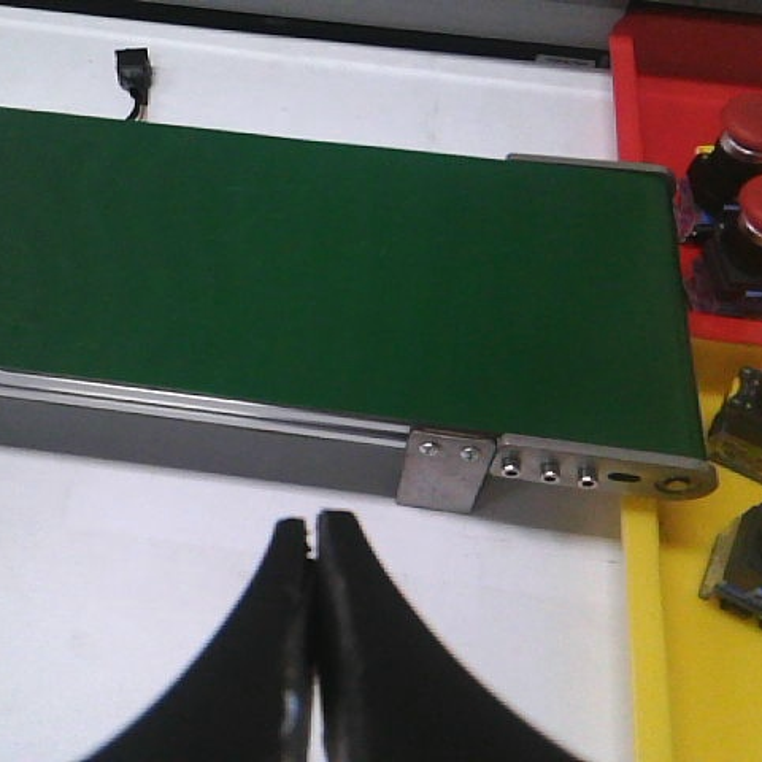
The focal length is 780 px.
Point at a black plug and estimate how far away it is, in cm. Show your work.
Position in the image: (134, 67)
Edge pixels: (129, 49), (144, 109)
Size in pixels = sqrt((144 - 129)^2 + (109 - 49)^2) = 62 px
Actual size: about 4.1 cm
Distance from the camera = focal length * actual size / size in pixels = 780 * 4.1 / 62 = 51.6 cm
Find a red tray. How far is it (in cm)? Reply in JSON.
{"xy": [681, 64], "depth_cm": 50.2}
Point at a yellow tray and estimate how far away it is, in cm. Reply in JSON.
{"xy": [731, 691], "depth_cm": 31.0}
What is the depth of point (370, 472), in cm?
33.5
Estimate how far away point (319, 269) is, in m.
0.339
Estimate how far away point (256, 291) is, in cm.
33.2
